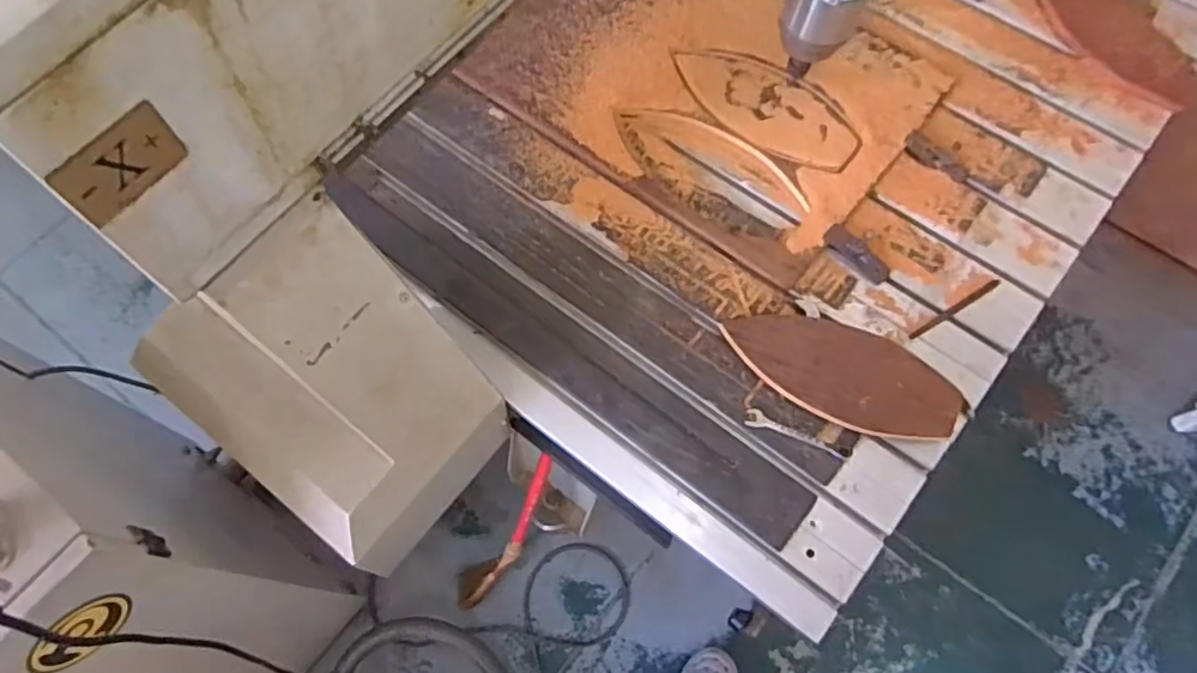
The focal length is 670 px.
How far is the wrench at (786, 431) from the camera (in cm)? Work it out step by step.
Edges: (743, 421), (844, 456)
Physical size across the view: about 12.9 cm
Apparent size = sqrt((844 - 743)^2 + (456 - 421)^2) = 107 px
Distance = focal length * physical size / apparent size = 670 * 12.9 / 107 = 80.8 cm
